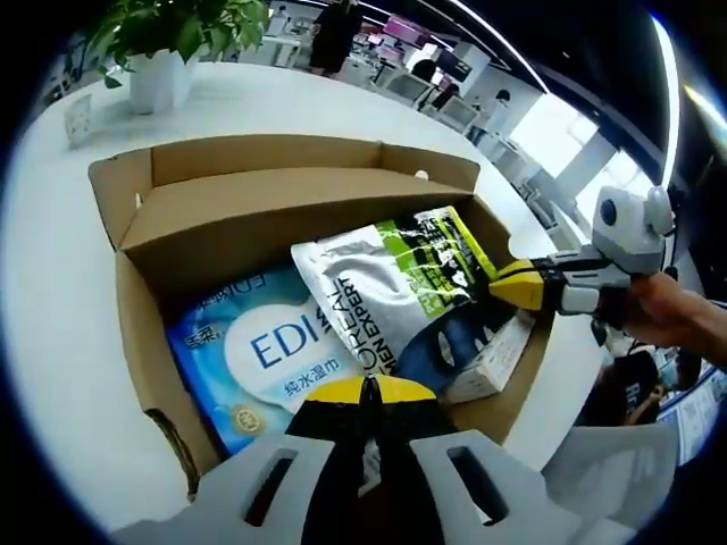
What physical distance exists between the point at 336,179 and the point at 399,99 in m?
2.56

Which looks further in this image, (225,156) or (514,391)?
(225,156)

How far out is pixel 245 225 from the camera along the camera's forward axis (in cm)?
9.7

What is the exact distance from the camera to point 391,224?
171mm

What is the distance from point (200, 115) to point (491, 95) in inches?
266.02

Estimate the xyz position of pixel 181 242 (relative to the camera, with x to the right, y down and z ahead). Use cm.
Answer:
(-8.0, -1.2, 7.7)

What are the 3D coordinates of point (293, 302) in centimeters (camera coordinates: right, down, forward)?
(-4.5, 1.8, 13.2)

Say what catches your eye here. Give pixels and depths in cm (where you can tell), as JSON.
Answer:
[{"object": "round white table", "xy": [47, 341]}, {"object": "blue wipes pack", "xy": [261, 351], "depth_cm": 11.2}, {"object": "potted plant", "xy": [159, 47]}, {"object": "small white cup", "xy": [78, 117]}, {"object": "soft silver pouch", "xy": [386, 295], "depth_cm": 14.2}, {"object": "small white carton", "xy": [494, 359], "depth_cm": 14.2}]

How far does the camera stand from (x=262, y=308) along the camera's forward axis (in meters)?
0.12

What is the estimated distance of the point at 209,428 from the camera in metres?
0.07

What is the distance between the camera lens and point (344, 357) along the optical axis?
0.13m

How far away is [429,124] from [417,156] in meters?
0.70

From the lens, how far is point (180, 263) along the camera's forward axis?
84mm

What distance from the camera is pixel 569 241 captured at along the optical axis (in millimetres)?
1610

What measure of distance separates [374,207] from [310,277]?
0.196ft

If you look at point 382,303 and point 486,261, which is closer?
point 382,303

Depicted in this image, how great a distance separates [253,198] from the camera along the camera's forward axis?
0.369 feet

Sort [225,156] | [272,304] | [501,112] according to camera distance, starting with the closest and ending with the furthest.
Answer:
[272,304], [225,156], [501,112]
